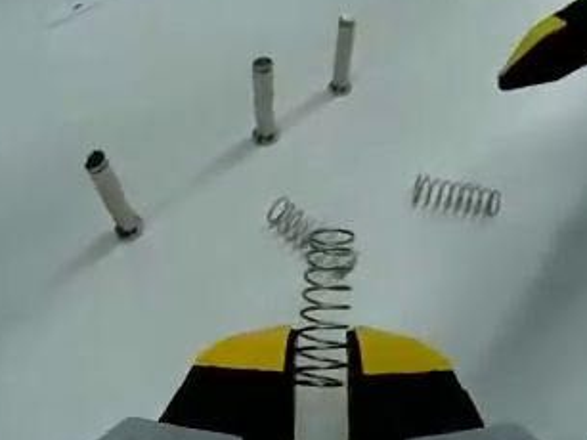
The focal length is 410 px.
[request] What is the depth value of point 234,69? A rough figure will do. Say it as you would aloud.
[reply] Two hundred ninety-eight millimetres
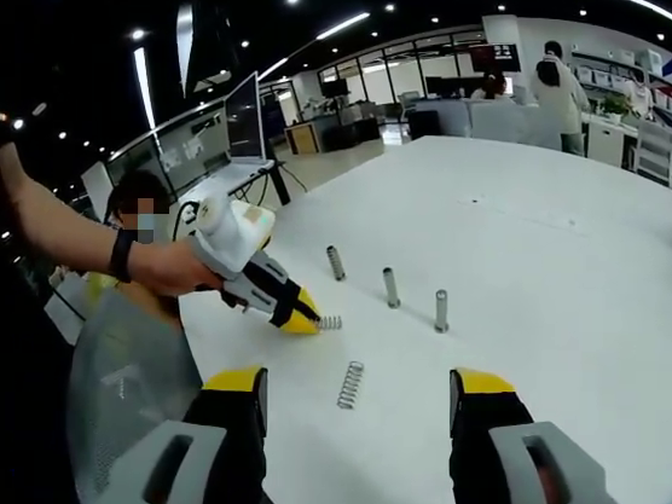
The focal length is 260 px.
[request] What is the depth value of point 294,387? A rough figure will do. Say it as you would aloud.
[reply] Two hundred sixty-two millimetres
